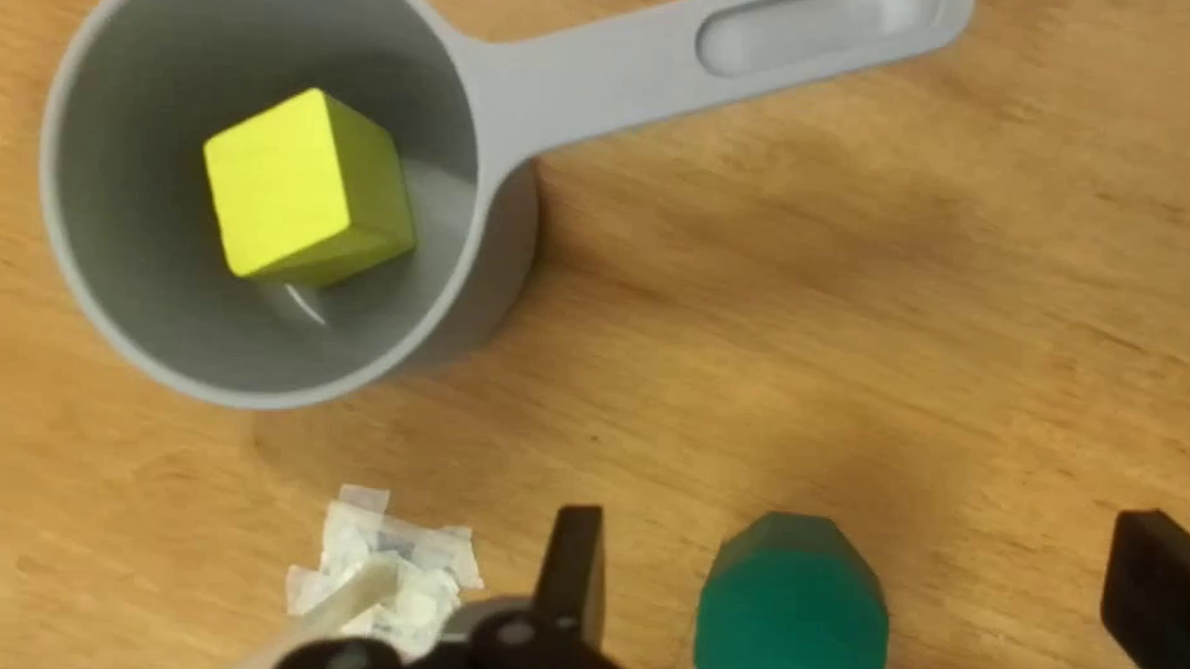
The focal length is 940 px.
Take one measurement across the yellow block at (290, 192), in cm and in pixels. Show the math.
Physical size ~ 4.2 cm
Edges: (216, 208), (400, 169)
Size in pixels = sqrt((400 - 216)**2 + (208 - 169)**2) = 188 px
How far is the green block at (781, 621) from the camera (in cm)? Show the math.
Physical size ~ 3.7 cm
Edges: (697, 612), (887, 633)
Size in pixels = sqrt((887 - 697)**2 + (633 - 612)**2) = 191 px
Distance from the camera = focal length * physical size / size in pixels = 940 * 3.7 / 191 = 18.2 cm
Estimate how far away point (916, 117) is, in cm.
21.0
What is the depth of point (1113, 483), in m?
0.21
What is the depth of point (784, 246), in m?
0.22
